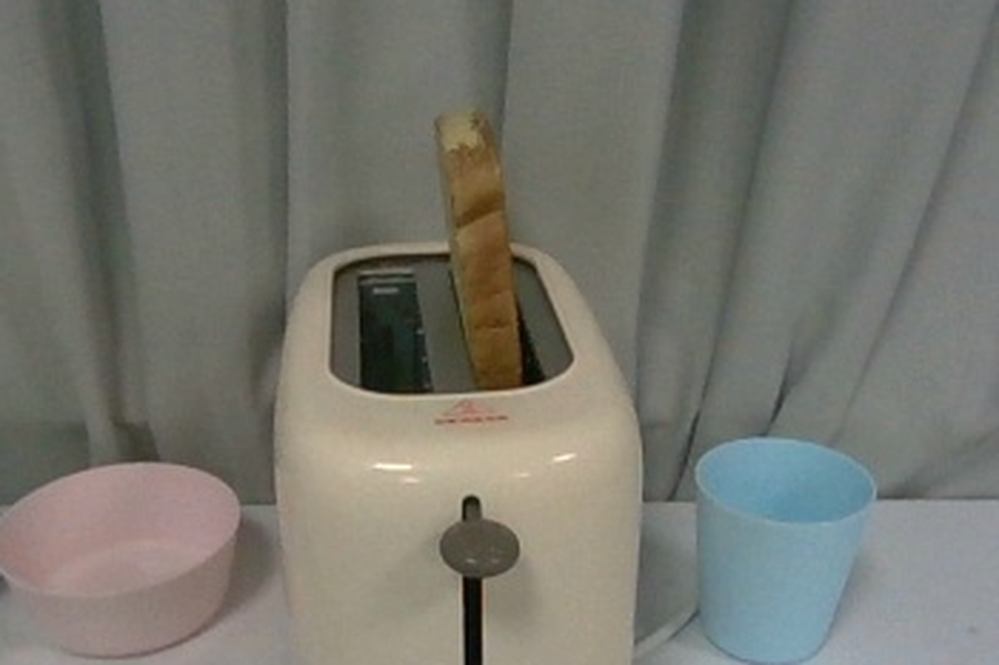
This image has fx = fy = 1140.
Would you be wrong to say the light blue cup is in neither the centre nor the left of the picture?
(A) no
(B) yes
A
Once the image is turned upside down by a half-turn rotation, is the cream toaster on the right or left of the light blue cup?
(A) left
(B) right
B
